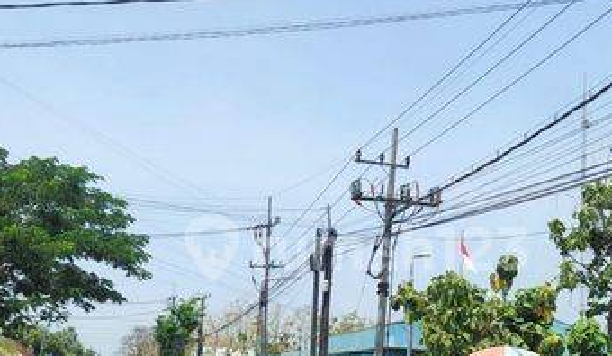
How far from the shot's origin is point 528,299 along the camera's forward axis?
23.3 meters

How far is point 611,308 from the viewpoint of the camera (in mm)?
25842

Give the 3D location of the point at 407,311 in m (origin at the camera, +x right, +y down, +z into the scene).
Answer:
(2.81, 3.71, 26.33)

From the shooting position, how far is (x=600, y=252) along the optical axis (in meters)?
26.1

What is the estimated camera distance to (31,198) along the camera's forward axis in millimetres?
32478

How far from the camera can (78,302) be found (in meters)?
34.4

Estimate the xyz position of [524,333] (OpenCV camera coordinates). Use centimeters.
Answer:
(534, 380, 2310)

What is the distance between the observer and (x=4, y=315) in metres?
32.7

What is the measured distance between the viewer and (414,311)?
2590 centimetres

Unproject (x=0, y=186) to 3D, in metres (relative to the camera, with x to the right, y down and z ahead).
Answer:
(-9.96, 0.30, 32.16)

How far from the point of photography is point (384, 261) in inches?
1127

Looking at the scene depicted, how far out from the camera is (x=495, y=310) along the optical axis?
2356 centimetres
